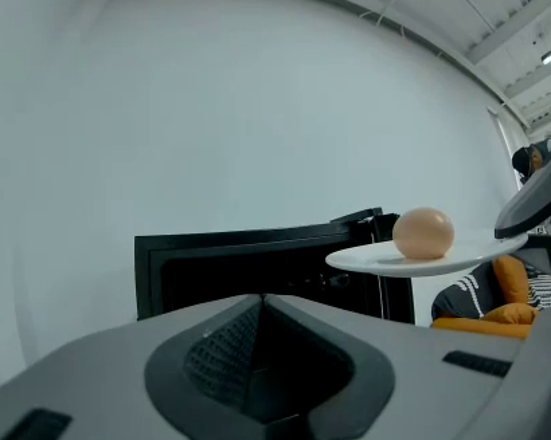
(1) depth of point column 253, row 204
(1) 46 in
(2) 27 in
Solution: (2)
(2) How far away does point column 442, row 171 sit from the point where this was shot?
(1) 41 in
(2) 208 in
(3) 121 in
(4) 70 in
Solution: (1)
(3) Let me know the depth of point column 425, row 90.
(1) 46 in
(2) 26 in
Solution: (1)
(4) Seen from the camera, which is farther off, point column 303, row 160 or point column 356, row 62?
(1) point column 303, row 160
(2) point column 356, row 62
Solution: (2)
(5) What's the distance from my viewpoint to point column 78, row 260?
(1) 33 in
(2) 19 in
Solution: (2)
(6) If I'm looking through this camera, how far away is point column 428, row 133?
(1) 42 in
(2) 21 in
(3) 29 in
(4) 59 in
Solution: (1)
